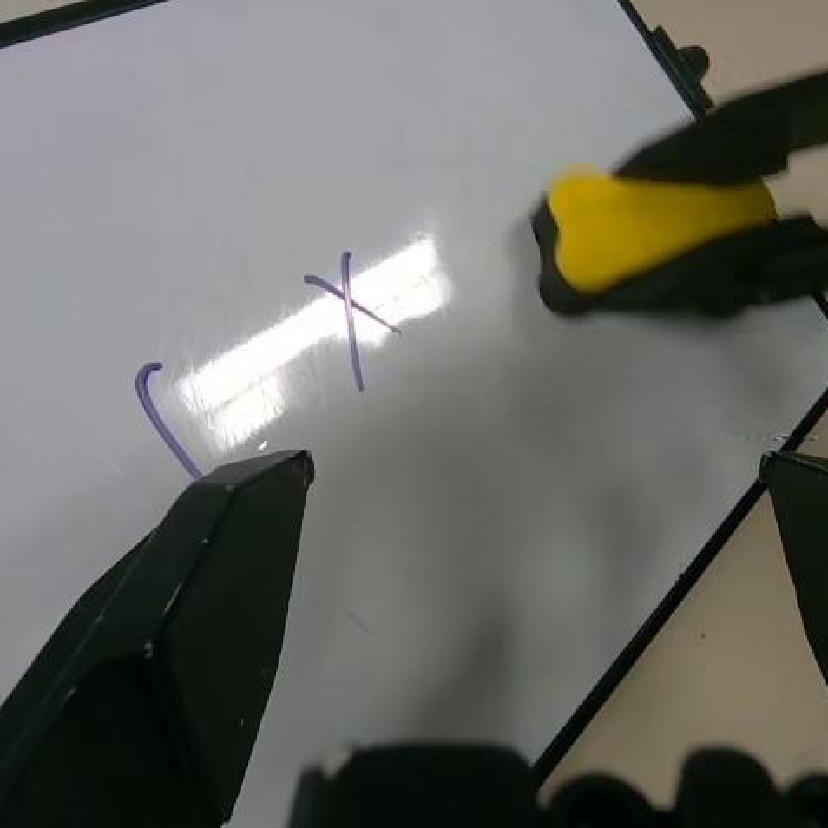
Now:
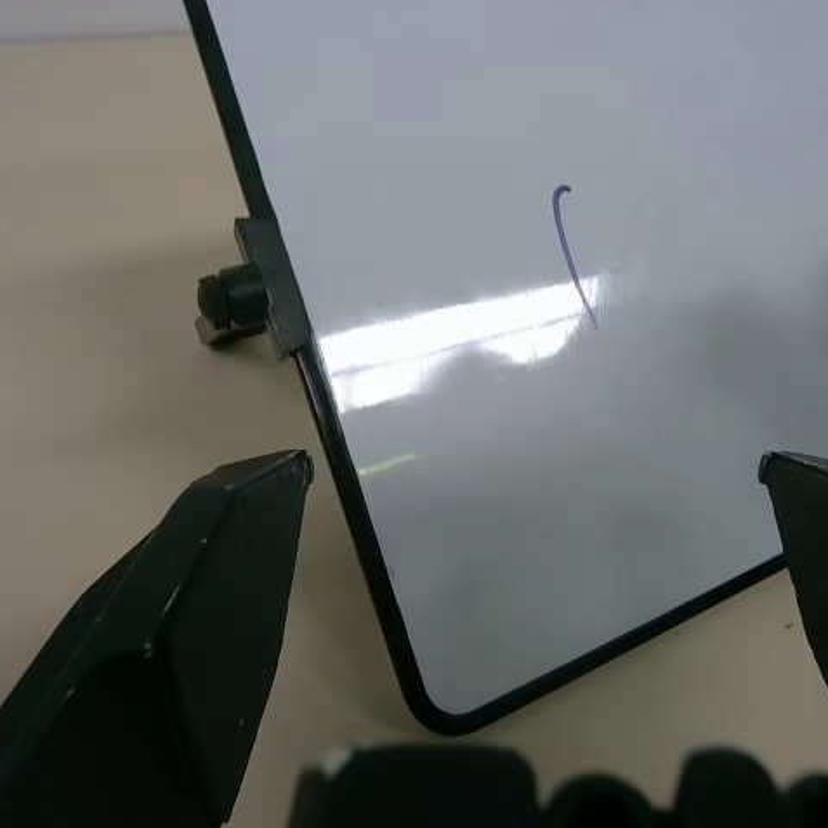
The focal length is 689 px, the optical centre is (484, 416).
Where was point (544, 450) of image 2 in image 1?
hidden
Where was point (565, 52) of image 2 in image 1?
[138, 135]
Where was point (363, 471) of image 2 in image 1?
hidden
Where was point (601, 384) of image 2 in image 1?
hidden
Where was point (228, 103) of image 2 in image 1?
out of view
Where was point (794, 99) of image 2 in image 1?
[417, 102]
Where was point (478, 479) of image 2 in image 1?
hidden
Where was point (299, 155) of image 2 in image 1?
out of view
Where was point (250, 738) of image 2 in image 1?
on the gripper
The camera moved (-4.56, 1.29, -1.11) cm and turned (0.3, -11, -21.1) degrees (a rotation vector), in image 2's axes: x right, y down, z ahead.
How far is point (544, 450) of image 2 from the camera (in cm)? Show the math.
In image 1: hidden, so can't triangulate
Depth by eye ≈ 17.9 cm
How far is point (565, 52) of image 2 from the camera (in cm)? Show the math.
In image 1: (138, 135)
Lens distortion: small
With the camera's turn undone = (138, 135) rotated by (-0.3, 11, 21.1) degrees = (401, 79)
Shift in x = 401 - 565 = -164 px
Pixels from centre = 401 - 484 = -83 px
Depth = (focal length * move right - pixels from centre * move ahead) / shift = (689 * (-4.56) - (-83) * (-1.11)) / (-164) = (-3141.84 - 92.13) / (-164) = -3233.97 / (-164) = 19.7 cm
